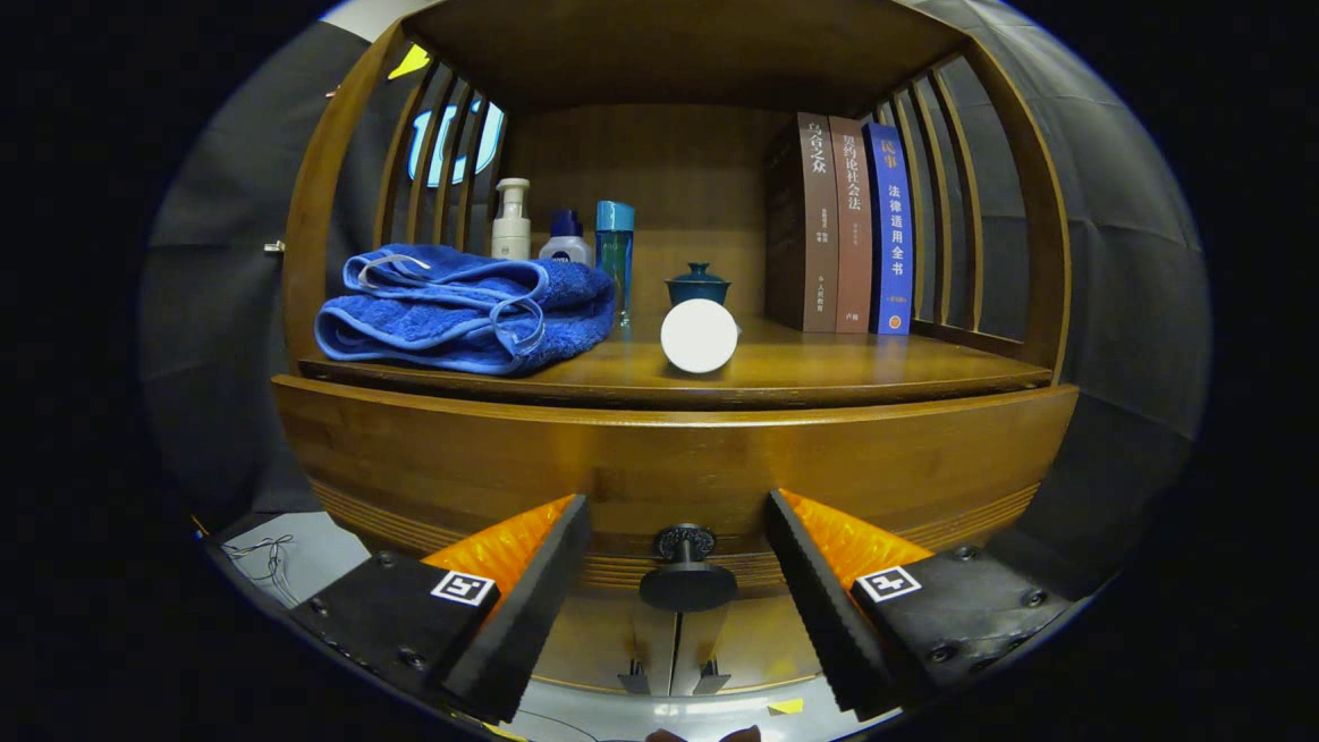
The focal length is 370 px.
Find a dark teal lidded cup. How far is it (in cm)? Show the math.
Location: (698, 285)
Edge pixels: (667, 285), (729, 282)
Apparent size = √((729 − 667)² + (285 − 282)²) = 62 px
Real size ≈ 6.4 cm
Distance from the camera = focal length × real size ÷ apparent size = 370 × 6.4 ÷ 62 = 38.2 cm
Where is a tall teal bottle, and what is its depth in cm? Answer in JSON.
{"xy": [614, 254], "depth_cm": 34.9}
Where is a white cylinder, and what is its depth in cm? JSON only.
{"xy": [698, 336], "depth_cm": 17.7}
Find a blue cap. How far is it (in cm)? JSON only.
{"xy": [566, 220], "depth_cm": 36.5}
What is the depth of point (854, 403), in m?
0.154
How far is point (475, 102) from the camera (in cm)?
32.2
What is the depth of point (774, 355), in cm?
22.5
